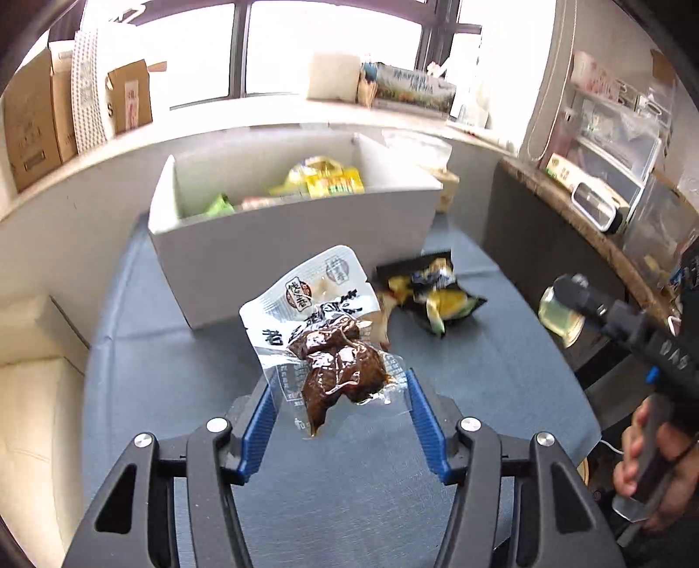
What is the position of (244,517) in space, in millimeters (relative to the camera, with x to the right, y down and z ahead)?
(-74, 158, 140)

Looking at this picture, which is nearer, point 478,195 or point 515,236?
point 478,195

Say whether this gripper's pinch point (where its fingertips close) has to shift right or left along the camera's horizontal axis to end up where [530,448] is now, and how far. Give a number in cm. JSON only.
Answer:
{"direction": "right", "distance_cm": 6.1}

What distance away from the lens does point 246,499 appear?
0.151 meters

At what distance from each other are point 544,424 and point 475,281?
21.5 cm

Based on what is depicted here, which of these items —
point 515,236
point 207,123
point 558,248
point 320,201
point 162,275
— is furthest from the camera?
point 558,248

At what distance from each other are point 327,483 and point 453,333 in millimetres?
202

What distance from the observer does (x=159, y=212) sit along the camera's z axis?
17.5 centimetres

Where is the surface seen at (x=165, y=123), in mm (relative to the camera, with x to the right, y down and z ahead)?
(-430, -429, 427)

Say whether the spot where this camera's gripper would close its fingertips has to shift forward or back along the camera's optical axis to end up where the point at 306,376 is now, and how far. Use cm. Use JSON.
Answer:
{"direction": "back", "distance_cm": 2.0}

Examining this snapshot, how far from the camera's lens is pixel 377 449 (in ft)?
0.631

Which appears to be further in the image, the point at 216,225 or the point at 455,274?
the point at 455,274

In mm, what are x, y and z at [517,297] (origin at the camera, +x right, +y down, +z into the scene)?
(255, -8, 339)

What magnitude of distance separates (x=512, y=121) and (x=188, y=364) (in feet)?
2.995

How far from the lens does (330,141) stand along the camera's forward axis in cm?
36.6

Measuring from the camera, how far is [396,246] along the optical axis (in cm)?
30.7

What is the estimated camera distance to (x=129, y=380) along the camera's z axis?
0.625 feet

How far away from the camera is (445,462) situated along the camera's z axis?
65 millimetres

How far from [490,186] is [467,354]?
23.84 inches

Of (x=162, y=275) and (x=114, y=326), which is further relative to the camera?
(x=162, y=275)

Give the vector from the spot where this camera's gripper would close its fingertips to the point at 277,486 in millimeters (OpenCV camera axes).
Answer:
(-50, 102, 33)

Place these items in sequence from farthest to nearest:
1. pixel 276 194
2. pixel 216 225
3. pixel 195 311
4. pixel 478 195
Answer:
pixel 478 195
pixel 276 194
pixel 195 311
pixel 216 225

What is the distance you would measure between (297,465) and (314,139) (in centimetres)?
41.4

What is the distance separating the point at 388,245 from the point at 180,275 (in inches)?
8.67

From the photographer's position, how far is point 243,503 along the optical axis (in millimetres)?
148

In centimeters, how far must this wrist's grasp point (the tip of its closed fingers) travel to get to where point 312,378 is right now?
2.7

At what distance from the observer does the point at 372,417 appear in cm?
21.1
